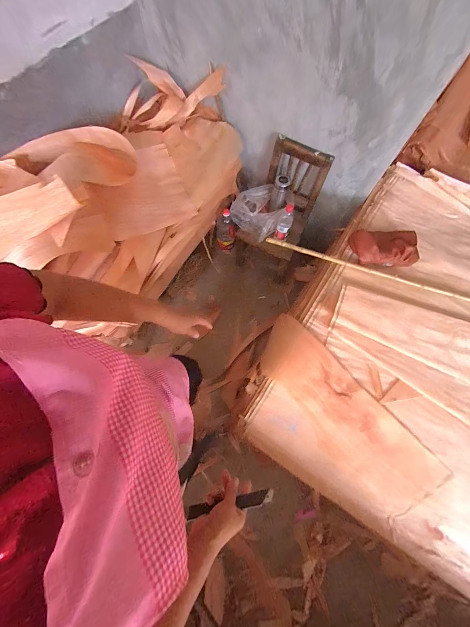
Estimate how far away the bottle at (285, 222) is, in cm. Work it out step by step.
Edges: (291, 203), (278, 240)
Real span: about 18.6 cm
Span in pixels = sqrt((291 - 278)^2 + (240 - 203)^2) = 39 px
Focal length: about 240 px
Distance from the camera = focal length * real span / span in pixels = 240 * 18.6 / 39 = 114.5 cm
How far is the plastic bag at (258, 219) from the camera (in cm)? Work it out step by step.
Edges: (246, 190), (265, 239)
Real span: about 26.8 cm
Span in pixels = sqrt((265 - 246)^2 + (239 - 190)^2) = 53 px
Distance from the camera = focal length * real span / span in pixels = 240 * 26.8 / 53 = 121.4 cm
